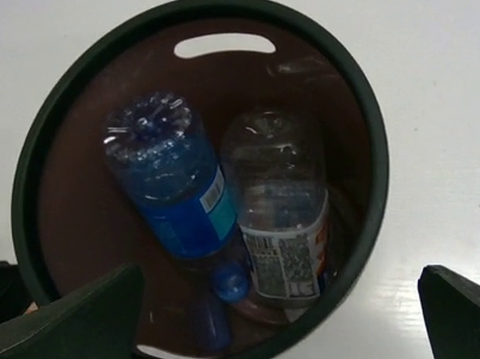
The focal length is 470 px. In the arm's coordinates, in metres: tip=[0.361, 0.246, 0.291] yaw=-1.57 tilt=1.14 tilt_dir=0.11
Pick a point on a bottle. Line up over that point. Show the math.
Bottle: pixel (272, 156)
Where the gripper would land: (311, 295)
Offset right in the image ≈ -0.037 m
Offset up in the image ≈ 0.098 m
Image right, in the arm's axes = (cos(yaw), sin(yaw)) = (cos(-1.57), sin(-1.57)) = (0.001, -1.000)
Image up, in the arm's axes = (-sin(yaw), cos(yaw)) = (1.000, 0.001)
Move = offset right * image right + offset up * image up = -0.037 * (0.001, -1.000) + 0.098 * (1.000, 0.001) = (0.098, 0.037) m
Target = tip + move = (0.361, 0.246) + (0.098, 0.037) = (0.459, 0.283) m
Distance to move = sqrt(0.098^2 + 0.037^2) = 0.105 m
Lined up before moving (within 0.02 m)? 0.105 >= 0.02, so no
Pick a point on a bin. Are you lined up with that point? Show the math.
Bin: pixel (77, 227)
Where the gripper would land: (311, 295)
Offset right in the image ≈ -0.141 m
Offset up in the image ≈ 0.045 m
Image right, in the arm's axes = (cos(yaw), sin(yaw)) = (cos(-1.57), sin(-1.57)) = (0.001, -1.000)
Image up, in the arm's axes = (-sin(yaw), cos(yaw)) = (1.000, 0.001)
Move = offset right * image right + offset up * image up = -0.141 * (0.001, -1.000) + 0.045 * (1.000, 0.001) = (0.045, 0.141) m
Target = tip + move = (0.361, 0.246) + (0.045, 0.141) = (0.406, 0.387) m
Distance to move = sqrt(0.045^2 + 0.141^2) = 0.148 m
Lined up (within 0.02 m)? 0.148 >= 0.02, so no
